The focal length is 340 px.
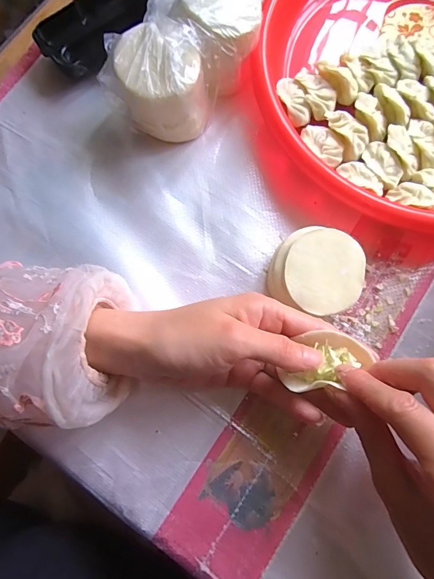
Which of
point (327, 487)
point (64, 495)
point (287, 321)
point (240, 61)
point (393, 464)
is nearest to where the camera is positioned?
point (393, 464)

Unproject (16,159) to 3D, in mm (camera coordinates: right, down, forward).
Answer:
(-178, -115, 303)

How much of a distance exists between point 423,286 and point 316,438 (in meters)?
0.14

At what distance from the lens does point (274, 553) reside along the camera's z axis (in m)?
0.23

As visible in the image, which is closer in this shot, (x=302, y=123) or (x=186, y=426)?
(x=186, y=426)

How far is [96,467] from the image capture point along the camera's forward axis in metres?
0.25

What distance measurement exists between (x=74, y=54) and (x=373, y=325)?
36.6 centimetres

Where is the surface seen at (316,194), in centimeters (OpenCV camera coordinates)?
(8.5, -8.1, 29.3)

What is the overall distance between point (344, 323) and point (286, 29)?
0.26m

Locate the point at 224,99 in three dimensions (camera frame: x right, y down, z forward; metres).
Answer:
(0.007, -0.174, 0.314)

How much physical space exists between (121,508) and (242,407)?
11.0 centimetres

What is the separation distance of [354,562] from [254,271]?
8.56 inches

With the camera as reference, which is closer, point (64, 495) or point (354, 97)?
point (354, 97)

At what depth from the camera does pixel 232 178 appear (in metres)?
0.30

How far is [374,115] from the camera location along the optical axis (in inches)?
10.87

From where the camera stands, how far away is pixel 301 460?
9.75 inches

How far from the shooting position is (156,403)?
25.8 cm

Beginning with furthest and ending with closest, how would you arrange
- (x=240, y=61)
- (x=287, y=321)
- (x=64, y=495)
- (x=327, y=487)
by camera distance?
(x=64, y=495)
(x=240, y=61)
(x=327, y=487)
(x=287, y=321)

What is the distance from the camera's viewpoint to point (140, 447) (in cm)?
25.2

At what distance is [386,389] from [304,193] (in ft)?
0.58

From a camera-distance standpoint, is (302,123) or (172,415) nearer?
(172,415)

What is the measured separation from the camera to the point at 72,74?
308mm

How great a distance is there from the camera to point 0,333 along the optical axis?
0.605 feet
